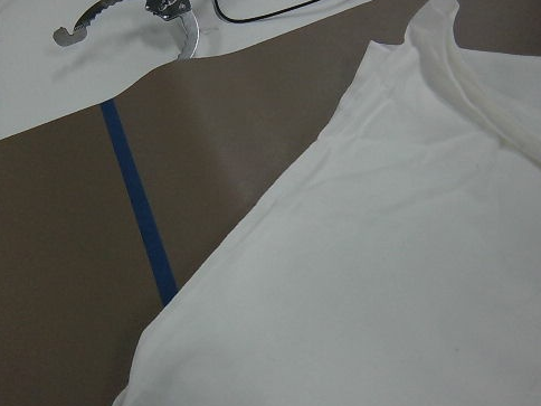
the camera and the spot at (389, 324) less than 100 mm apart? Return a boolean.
false
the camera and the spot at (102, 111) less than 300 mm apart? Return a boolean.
false
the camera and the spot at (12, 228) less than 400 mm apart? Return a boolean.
true
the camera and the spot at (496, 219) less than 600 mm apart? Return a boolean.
true
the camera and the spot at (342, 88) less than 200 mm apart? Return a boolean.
false
